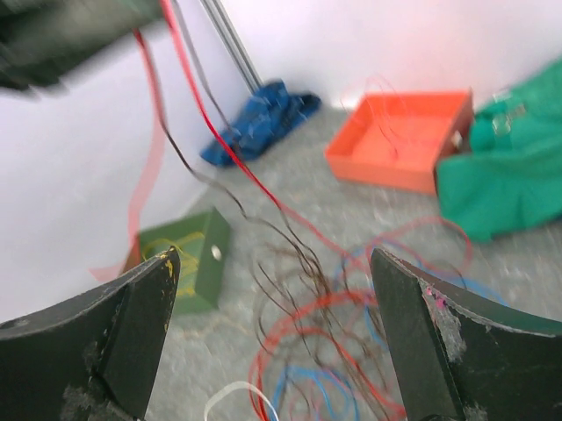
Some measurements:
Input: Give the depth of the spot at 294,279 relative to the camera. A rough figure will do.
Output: 542mm
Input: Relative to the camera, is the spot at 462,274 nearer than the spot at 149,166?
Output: yes
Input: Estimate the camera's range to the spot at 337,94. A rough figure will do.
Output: 805mm
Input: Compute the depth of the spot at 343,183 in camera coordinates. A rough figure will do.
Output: 632mm
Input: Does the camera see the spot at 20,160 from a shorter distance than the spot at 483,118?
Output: no
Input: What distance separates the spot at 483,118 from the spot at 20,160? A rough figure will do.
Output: 768mm
